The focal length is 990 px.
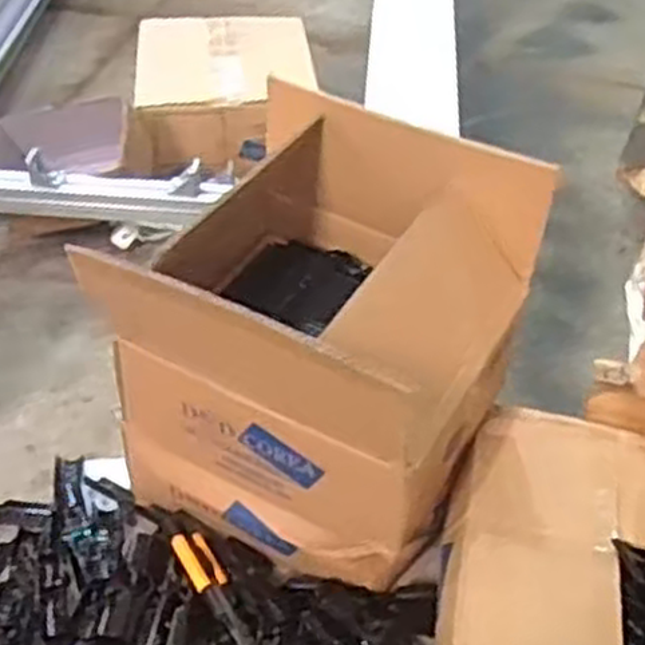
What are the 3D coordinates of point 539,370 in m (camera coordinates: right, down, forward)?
(0.275, 0.061, 1.257)

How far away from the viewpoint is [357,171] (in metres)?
0.976

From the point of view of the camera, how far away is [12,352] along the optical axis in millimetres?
1283

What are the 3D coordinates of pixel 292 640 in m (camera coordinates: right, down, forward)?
(-0.028, 0.301, 0.926)

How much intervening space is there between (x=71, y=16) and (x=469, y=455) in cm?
142.6

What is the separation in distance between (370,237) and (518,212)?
15.1 cm

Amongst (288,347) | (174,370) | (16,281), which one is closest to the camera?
(288,347)

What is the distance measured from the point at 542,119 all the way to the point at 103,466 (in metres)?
1.132

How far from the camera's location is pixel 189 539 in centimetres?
98.9

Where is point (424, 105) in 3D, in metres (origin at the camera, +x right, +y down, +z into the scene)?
(0.138, -0.293, 1.366)

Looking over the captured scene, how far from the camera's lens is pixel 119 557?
99.2 centimetres

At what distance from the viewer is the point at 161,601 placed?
95.6cm

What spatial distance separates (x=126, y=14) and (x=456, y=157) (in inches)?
52.05

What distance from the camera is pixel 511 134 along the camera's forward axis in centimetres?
184.0

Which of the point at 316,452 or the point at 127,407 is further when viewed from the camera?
the point at 127,407

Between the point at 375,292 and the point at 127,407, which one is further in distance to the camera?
the point at 127,407

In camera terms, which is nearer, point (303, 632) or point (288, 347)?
point (288, 347)

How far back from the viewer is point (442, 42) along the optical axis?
1.506m

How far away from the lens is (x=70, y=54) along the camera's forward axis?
192.2cm

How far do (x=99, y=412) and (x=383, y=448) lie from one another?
517mm

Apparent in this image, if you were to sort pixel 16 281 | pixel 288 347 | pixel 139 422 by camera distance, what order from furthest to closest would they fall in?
pixel 16 281 → pixel 139 422 → pixel 288 347

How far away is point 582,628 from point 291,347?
0.344 meters

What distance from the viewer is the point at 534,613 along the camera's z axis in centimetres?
84.4
